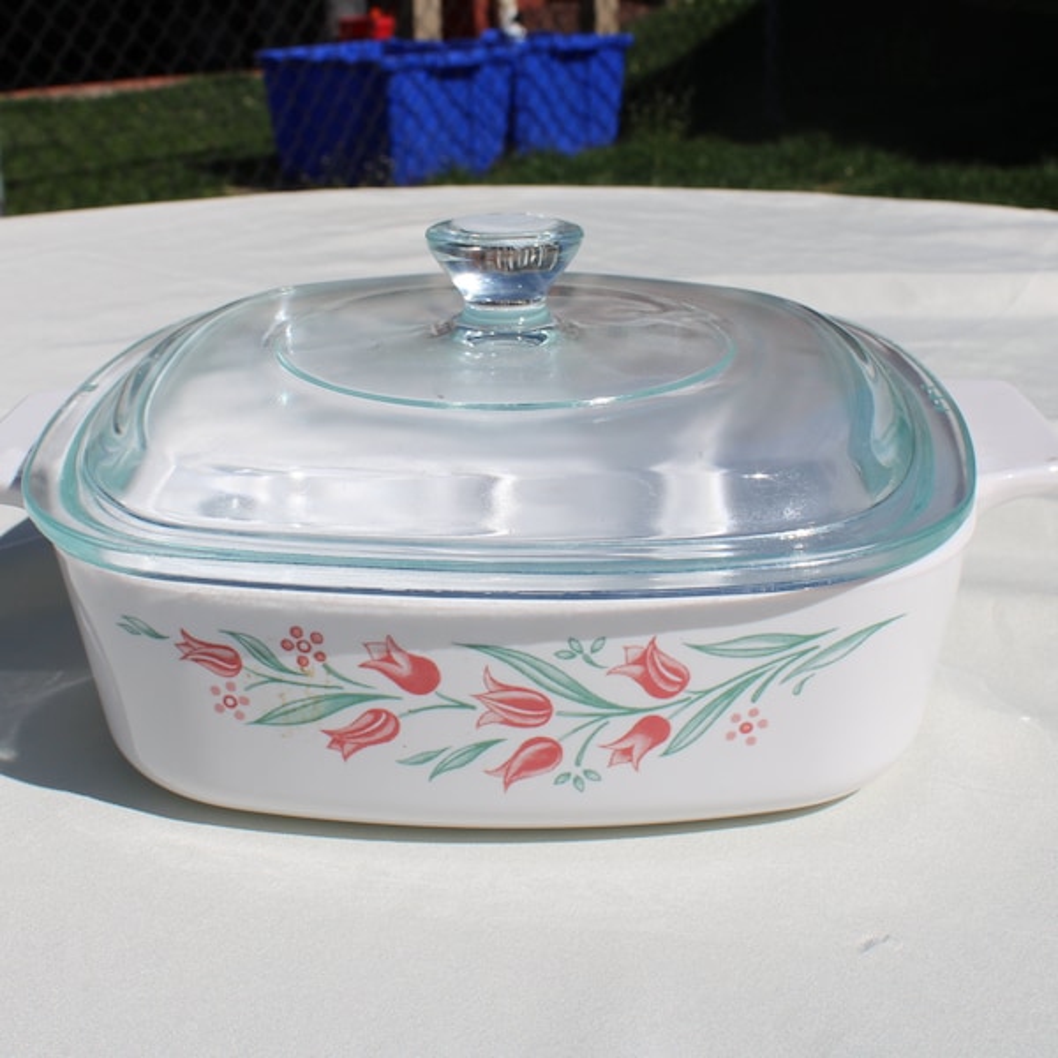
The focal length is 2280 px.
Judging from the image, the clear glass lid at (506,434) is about 20.0cm long.
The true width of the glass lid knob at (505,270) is 3.3cm.
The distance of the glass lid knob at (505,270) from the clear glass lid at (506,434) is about 6.3cm.
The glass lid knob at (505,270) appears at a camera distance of 53.4cm.
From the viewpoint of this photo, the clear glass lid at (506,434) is 48.6cm away.
